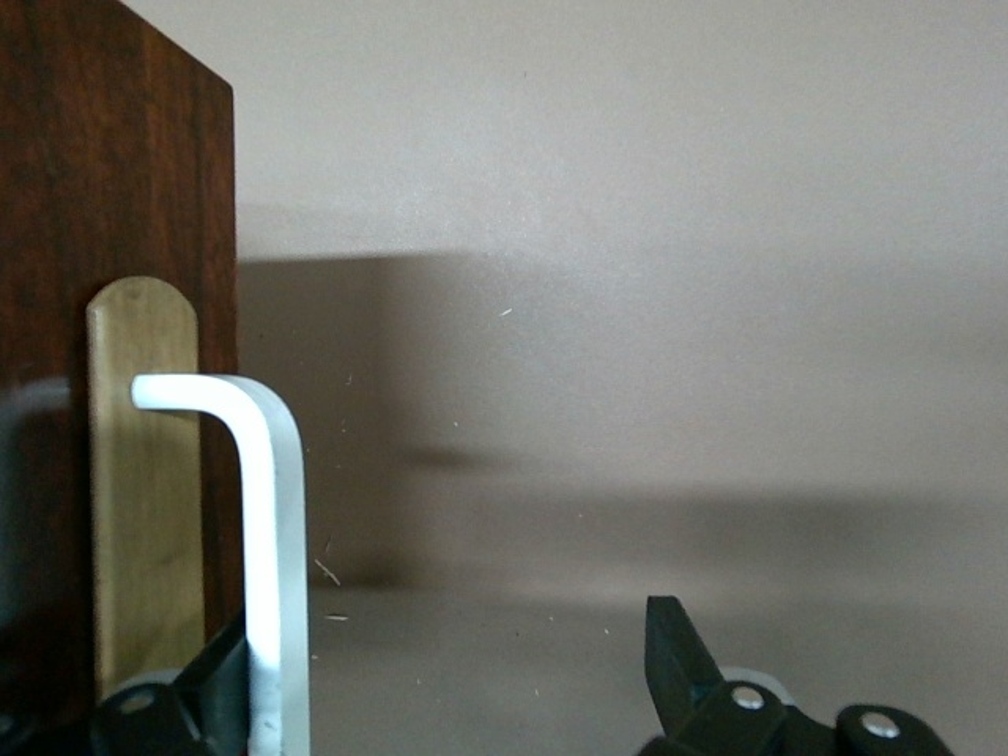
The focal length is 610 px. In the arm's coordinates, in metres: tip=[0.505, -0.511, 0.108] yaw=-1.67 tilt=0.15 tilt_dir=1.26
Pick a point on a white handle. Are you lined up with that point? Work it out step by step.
White handle: at (260, 424)
Going straight down, the gripper lands at: (525, 504)
Error right in the image ≈ -0.031 m
Error up in the image ≈ 0.058 m
Image right, in the arm's axes = (cos(yaw), sin(yaw)) = (cos(-1.67), sin(-1.67)) = (-0.099, -0.995)
Image up, in the arm's axes = (-sin(yaw), cos(yaw)) = (0.995, -0.099)
Move = error right × image right + error up × image up = -0.031 × (-0.099, -0.995) + 0.058 × (0.995, -0.099) = (0.061, 0.025) m
Goal = tip + move = (0.505, -0.511) + (0.061, 0.025) = (0.566, -0.486) m
Distance to move = √(0.061² + 0.025²) = 0.066 m
Lined up (within 0.02 m)? 0.066 ≥ 0.02, so no
